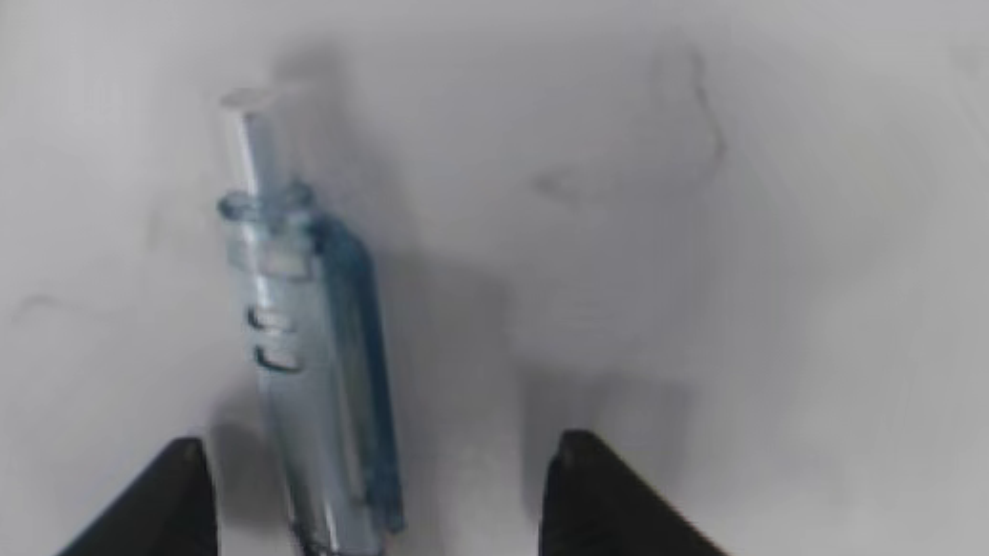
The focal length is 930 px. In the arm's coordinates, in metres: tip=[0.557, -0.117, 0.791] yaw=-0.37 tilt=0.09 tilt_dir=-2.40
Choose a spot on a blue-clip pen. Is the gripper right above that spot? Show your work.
Blue-clip pen: at (323, 476)
Going straight down, the gripper lands at: (373, 462)
Offset right in the image ~ -0.006 m
Offset up in the image ~ 0.004 m
Image right, in the arm's axes = (cos(yaw), sin(yaw)) = (cos(-0.37), sin(-0.37)) = (0.932, -0.362)
Image up, in the arm's axes = (-sin(yaw), cos(yaw)) = (0.362, 0.932)
Move = offset right * image right + offset up * image up = -0.006 * (0.932, -0.362) + 0.004 * (0.362, 0.932) = (-0.004, 0.006) m
Target = tip + move = (0.557, -0.117) + (-0.004, 0.006) = (0.553, -0.111) m
Distance to move = sqrt((-0.004)**2 + 0.006**2) = 0.007 m
Lined up (within 0.02 m)? 0.007 < 0.02, so yes
